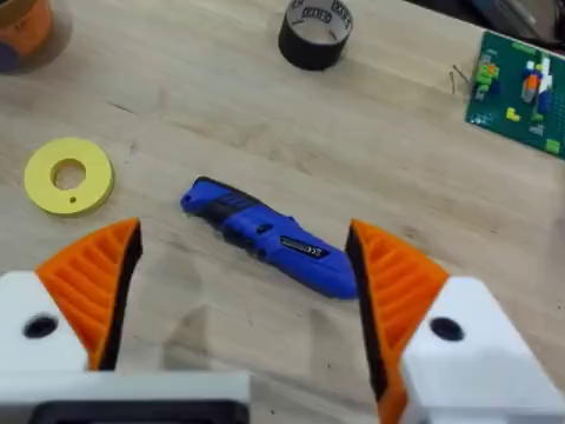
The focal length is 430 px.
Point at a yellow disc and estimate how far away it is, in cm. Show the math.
Position in the image: (64, 201)
Edge pixels: (25, 176), (113, 176)
Size in the image = 113 - 25 = 88 px
True size ≈ 9.1 cm
Distance = focal length · true size / size in the image = 430 · 9.1 / 88 = 44.5 cm
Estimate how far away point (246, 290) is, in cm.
44.9
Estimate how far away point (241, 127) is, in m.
0.51
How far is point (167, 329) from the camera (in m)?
0.43
